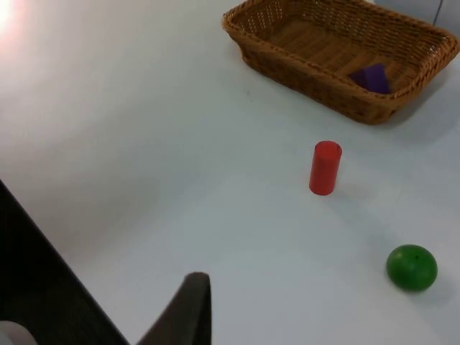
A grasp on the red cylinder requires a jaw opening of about 2.7 cm.
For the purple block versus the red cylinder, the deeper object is the purple block.
